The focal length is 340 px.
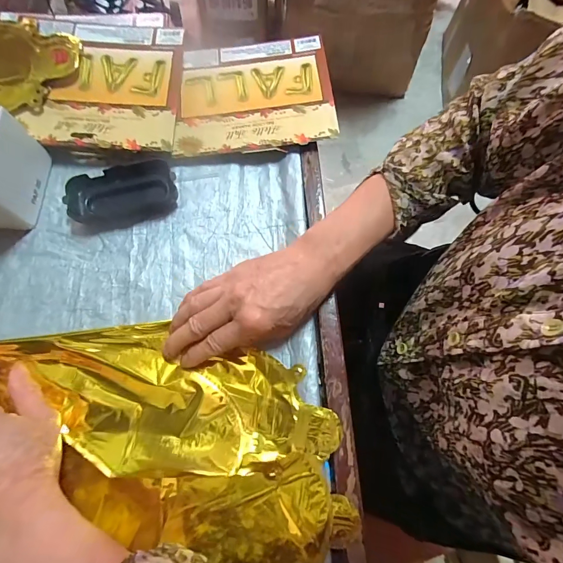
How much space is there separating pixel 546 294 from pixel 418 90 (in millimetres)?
1613

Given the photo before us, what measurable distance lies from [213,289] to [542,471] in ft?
0.838

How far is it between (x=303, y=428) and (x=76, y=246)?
11.80 inches

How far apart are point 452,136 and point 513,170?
0.201 ft

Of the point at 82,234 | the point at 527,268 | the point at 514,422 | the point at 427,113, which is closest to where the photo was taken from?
the point at 514,422

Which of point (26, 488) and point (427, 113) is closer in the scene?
point (26, 488)

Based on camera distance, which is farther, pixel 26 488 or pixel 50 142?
pixel 50 142

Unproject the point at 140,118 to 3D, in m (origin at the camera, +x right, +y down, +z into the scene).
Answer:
(-0.159, -0.184, 0.381)

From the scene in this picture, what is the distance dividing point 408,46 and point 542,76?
1.234 meters

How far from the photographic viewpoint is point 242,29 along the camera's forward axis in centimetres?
131.2

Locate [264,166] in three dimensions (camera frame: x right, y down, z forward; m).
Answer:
(-0.021, -0.136, 0.399)

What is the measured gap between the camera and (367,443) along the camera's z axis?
0.420 meters

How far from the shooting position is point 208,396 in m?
0.321

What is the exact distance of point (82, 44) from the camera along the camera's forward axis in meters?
0.398

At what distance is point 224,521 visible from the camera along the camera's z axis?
1.038ft

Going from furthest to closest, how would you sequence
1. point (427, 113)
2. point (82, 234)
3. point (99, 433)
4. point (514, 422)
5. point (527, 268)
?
point (427, 113)
point (82, 234)
point (99, 433)
point (527, 268)
point (514, 422)

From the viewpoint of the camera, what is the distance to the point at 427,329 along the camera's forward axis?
0.305 metres

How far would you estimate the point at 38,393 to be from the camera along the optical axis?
0.987ft

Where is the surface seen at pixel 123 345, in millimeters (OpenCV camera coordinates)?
(-154, 62, 328)

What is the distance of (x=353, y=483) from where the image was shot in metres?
0.287

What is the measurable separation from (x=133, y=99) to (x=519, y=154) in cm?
38.9

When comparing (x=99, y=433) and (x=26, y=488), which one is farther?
(x=99, y=433)

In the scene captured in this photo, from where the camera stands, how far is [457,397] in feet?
0.819
